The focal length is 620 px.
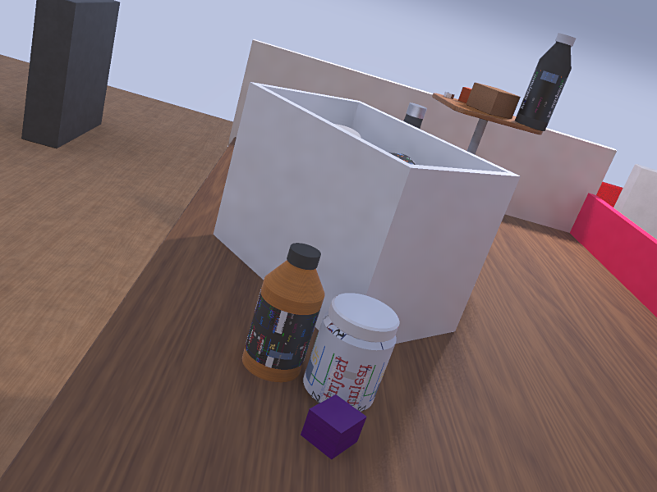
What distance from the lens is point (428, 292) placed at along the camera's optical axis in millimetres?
727

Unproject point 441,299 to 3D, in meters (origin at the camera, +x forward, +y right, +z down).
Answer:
(0.754, 0.138, 0.066)

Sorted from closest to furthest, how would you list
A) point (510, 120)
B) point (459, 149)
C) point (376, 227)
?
point (376, 227) → point (459, 149) → point (510, 120)

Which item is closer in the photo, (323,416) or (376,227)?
(323,416)

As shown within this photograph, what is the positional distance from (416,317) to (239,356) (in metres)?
0.230

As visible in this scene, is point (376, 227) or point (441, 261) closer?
point (376, 227)

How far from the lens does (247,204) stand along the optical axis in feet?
2.657

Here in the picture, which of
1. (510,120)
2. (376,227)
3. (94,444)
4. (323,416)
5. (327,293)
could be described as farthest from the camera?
(510,120)

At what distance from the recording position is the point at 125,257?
2448mm

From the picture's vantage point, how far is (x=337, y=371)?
560mm

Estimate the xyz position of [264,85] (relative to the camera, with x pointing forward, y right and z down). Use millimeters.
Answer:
(804, -83, -209)

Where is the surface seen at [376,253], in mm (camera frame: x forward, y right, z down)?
(639, 50, 8)

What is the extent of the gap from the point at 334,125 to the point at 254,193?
0.165m

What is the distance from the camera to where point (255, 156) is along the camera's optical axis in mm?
793

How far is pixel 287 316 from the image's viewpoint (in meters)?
0.568

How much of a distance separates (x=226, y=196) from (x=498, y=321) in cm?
42.5

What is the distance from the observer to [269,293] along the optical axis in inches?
22.41

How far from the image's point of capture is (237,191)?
32.52 inches

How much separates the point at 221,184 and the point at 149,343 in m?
0.534

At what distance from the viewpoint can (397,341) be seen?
735mm

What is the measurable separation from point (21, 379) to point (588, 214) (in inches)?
59.43
